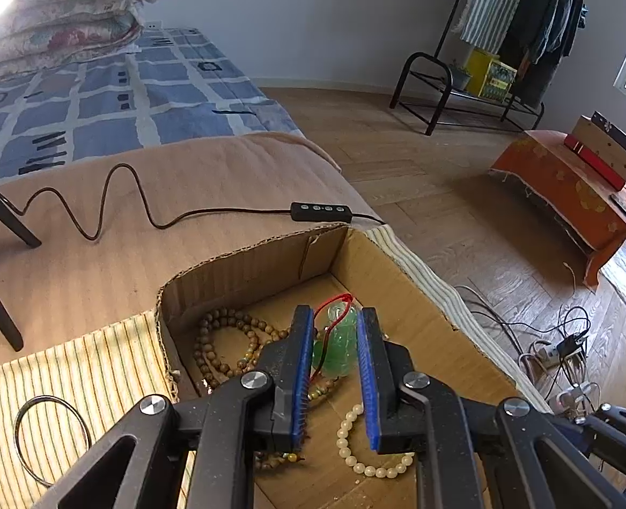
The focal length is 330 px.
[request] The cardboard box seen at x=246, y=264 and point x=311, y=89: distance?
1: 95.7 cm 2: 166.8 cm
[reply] 2
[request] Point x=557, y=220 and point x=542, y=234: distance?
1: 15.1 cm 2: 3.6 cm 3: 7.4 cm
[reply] 1
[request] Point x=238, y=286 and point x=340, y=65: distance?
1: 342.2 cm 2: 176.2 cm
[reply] 2
